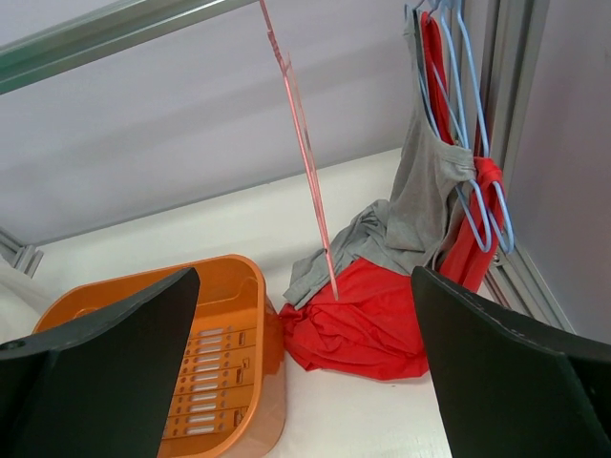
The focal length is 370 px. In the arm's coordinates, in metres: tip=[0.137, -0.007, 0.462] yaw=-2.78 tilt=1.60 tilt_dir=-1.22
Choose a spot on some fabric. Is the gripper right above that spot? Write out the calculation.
Fabric: pixel (364, 334)
Going straight down, the gripper lands: below the picture
Error right in the picture: about -0.020 m
Error up in the picture: about 0.172 m
Picture right, in the arm's axes = (cos(yaw), sin(yaw)) = (cos(-2.78), sin(-2.78)) = (-0.935, -0.354)
Picture up, in the arm's axes = (-sin(yaw), cos(yaw)) = (0.354, -0.935)
Move = error right * picture right + error up * picture up = -0.020 * (-0.935, -0.354) + 0.172 * (0.354, -0.935) = (0.080, -0.154) m
Target = tip + move = (0.137, -0.007) + (0.080, -0.154) = (0.217, -0.161) m
Length of the move = sqrt(0.080^2 + (-0.154)^2) = 0.174 m
Lined up (within 0.02 m)? 0.174 >= 0.02, so no
